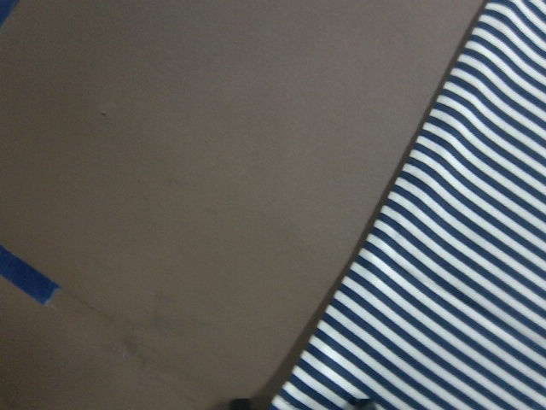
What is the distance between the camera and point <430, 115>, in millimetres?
161 millimetres.
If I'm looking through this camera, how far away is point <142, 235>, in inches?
6.4 inches.
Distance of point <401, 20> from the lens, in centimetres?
16.6 centimetres.
